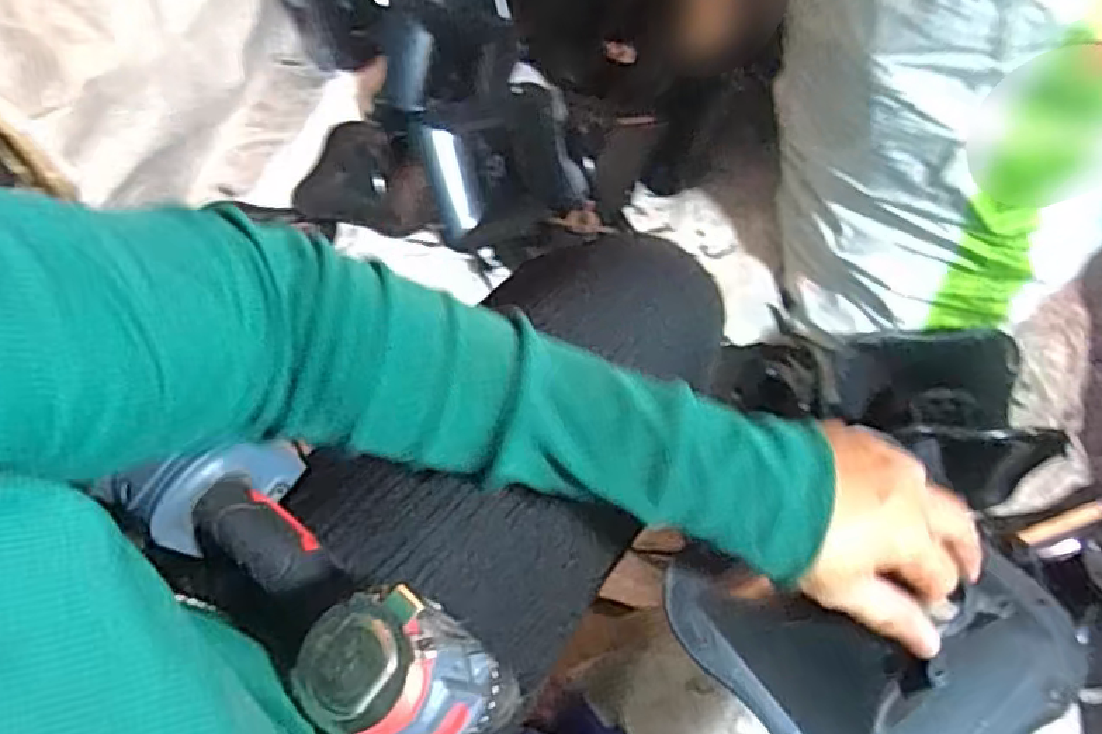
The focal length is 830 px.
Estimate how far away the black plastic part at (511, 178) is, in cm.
104.5
